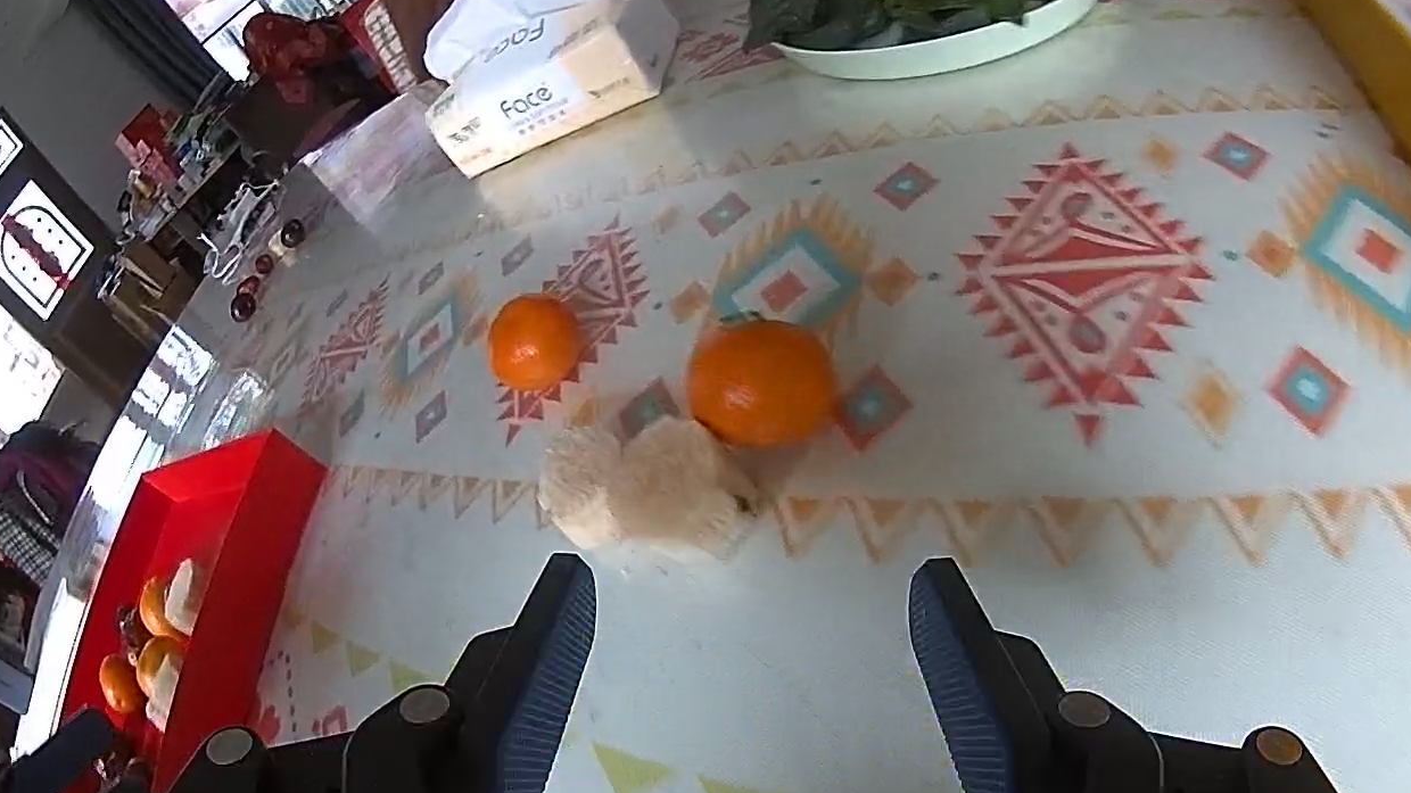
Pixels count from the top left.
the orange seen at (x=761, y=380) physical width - 4 centimetres
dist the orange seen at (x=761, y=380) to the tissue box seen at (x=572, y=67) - 26 centimetres
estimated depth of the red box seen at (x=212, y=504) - 32 centimetres
